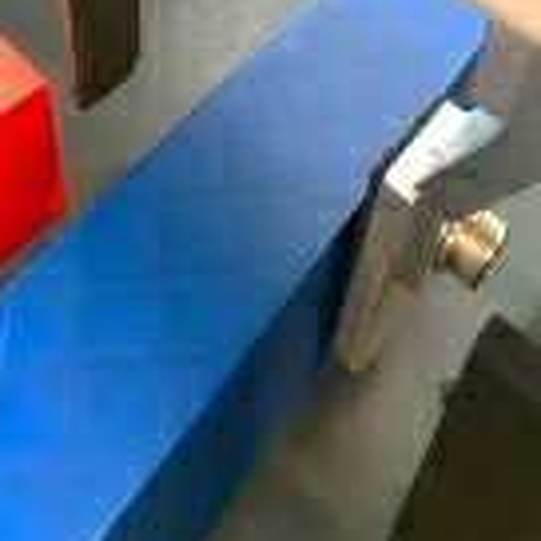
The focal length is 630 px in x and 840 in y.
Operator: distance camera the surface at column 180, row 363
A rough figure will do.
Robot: Roughly 4in.
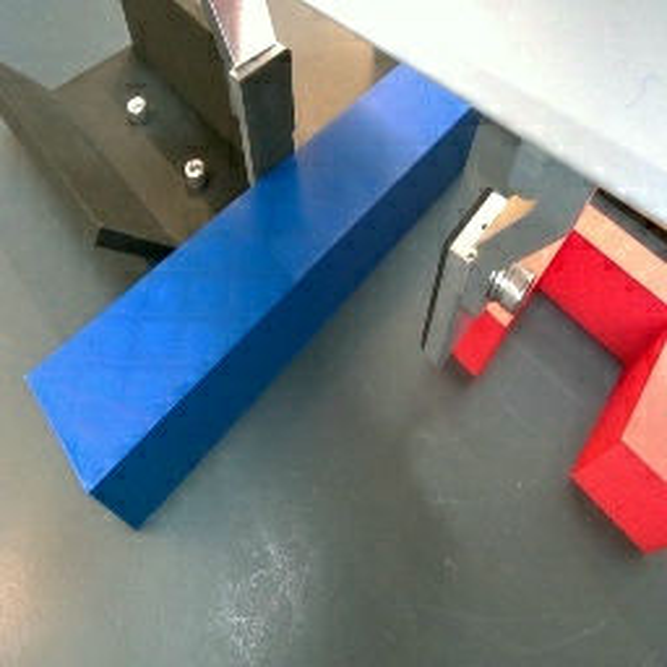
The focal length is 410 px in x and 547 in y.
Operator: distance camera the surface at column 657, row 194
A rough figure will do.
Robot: Roughly 2in.
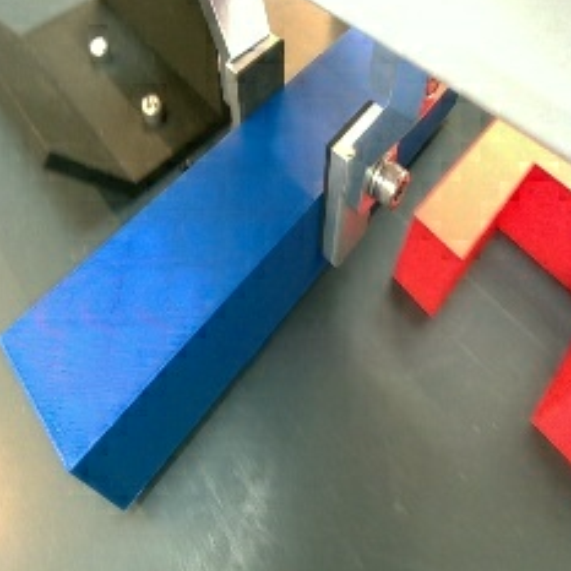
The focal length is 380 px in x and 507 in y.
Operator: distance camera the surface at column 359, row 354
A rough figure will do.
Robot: Roughly 6in.
